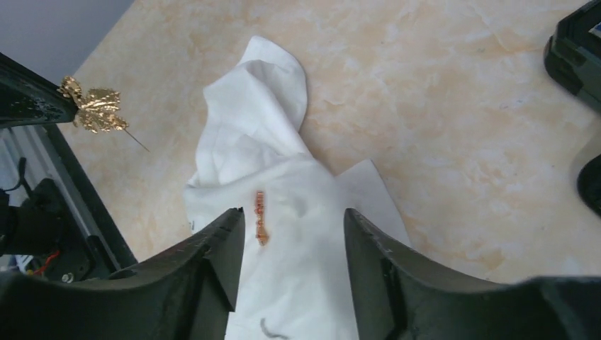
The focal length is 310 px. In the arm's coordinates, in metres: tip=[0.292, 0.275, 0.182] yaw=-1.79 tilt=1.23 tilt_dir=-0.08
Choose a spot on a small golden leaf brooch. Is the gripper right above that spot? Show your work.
Small golden leaf brooch: at (92, 106)
Going straight down, the gripper lands at: (338, 238)
Error right in the image ≈ -0.118 m
Error up in the image ≈ 0.067 m
Image right, in the arm's axes = (cos(yaw), sin(yaw)) = (cos(-1.79), sin(-1.79)) = (-0.217, -0.976)
Image up, in the arm's axes = (-sin(yaw), cos(yaw)) = (0.976, -0.217)
Move = error right × image right + error up × image up = -0.118 × (-0.217, -0.976) + 0.067 × (0.976, -0.217) = (0.091, 0.101) m
Goal = tip + move = (0.292, 0.275) + (0.091, 0.101) = (0.383, 0.376) m
Distance to move = √(0.091² + 0.101²) = 0.136 m
Lined up (within 0.02 m)? 0.136 ≥ 0.02, so no
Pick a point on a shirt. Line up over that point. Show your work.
Shirt: at (259, 216)
Going straight down, the gripper lands at: (338, 238)
Error right in the image ≈ -0.069 m
Error up in the image ≈ 0.021 m
Image right, in the arm's axes = (cos(yaw), sin(yaw)) = (cos(-1.79), sin(-1.79)) = (-0.217, -0.976)
Image up, in the arm's axes = (-sin(yaw), cos(yaw)) = (0.976, -0.217)
Move = error right × image right + error up × image up = -0.069 × (-0.217, -0.976) + 0.021 × (0.976, -0.217) = (0.035, 0.063) m
Goal = tip + move = (0.292, 0.275) + (0.035, 0.063) = (0.327, 0.338) m
Distance to move = √(0.035² + 0.063²) = 0.072 m
Lined up before moving (within 0.02 m)? 0.072 ≥ 0.02, so no
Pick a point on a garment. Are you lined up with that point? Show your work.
Garment: at (283, 213)
Going straight down, the gripper lands at: (338, 238)
Error right in the image ≈ -0.046 m
Error up in the image ≈ 0.023 m
Image right, in the arm's axes = (cos(yaw), sin(yaw)) = (cos(-1.79), sin(-1.79)) = (-0.217, -0.976)
Image up, in the arm's axes = (-sin(yaw), cos(yaw)) = (0.976, -0.217)
Move = error right × image right + error up × image up = -0.046 × (-0.217, -0.976) + 0.023 × (0.976, -0.217) = (0.032, 0.040) m
Goal = tip + move = (0.292, 0.275) + (0.032, 0.040) = (0.324, 0.315) m
Distance to move = √(0.032² + 0.040²) = 0.051 m
Lined up (within 0.02 m)? 0.051 ≥ 0.02, so no
